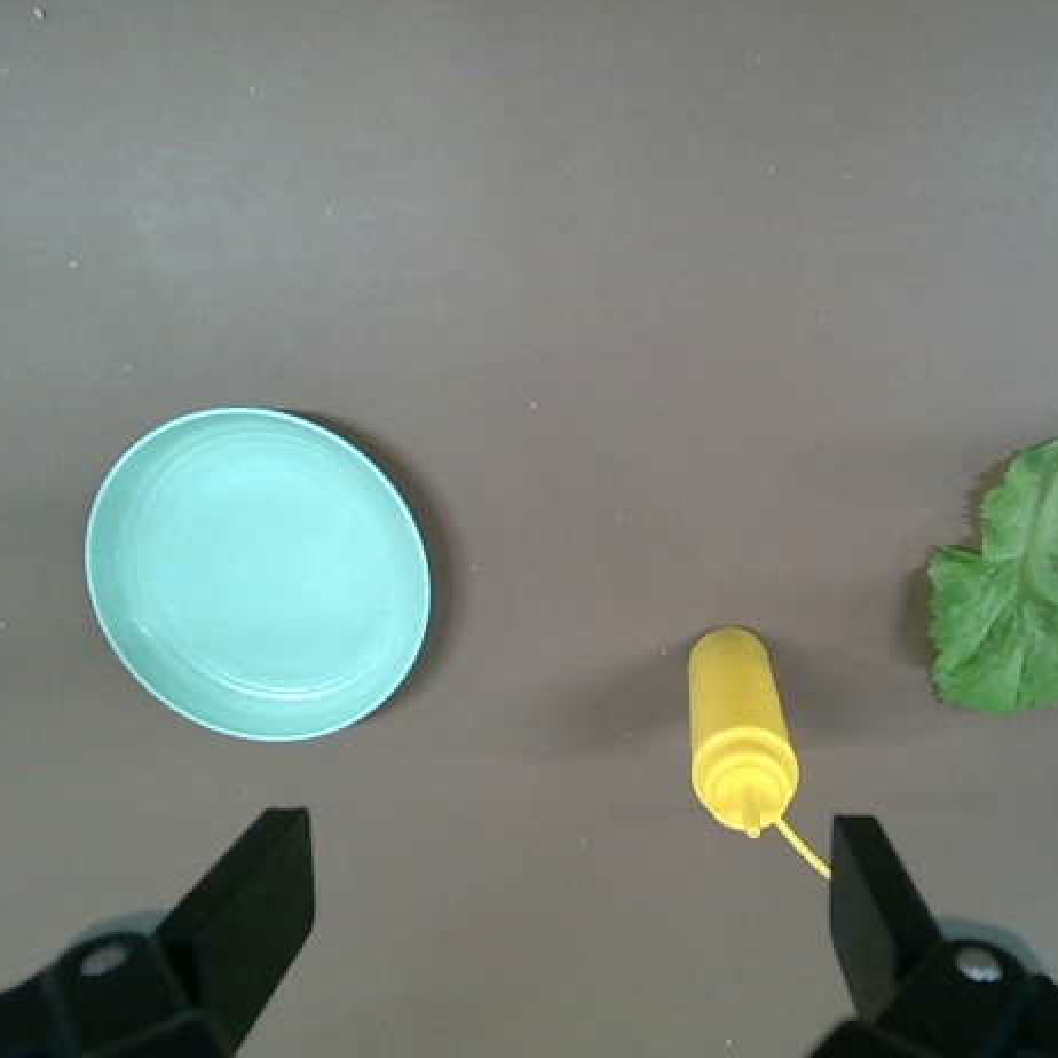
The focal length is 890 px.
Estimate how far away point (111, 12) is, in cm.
45.7
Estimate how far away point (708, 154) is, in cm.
46.3
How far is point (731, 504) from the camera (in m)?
0.51
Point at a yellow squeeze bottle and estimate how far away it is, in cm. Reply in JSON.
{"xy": [747, 772], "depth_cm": 37.6}
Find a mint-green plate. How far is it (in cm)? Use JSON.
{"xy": [257, 564], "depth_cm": 52.0}
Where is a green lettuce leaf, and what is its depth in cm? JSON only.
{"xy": [1027, 612], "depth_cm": 50.6}
